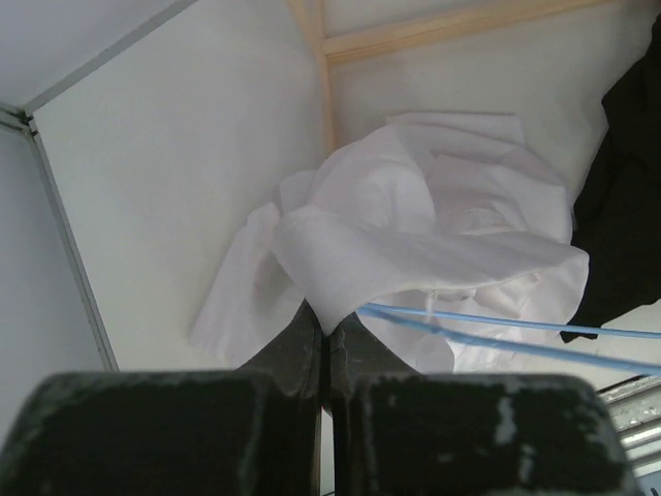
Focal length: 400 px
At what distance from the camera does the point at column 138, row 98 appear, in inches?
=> about 24.2 in
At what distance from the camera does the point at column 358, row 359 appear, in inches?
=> about 3.3 in
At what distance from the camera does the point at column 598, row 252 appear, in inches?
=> about 16.4 in
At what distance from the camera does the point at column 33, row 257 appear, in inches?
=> about 23.9 in
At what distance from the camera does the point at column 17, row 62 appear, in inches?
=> about 23.7 in
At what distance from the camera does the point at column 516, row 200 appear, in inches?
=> about 16.5 in
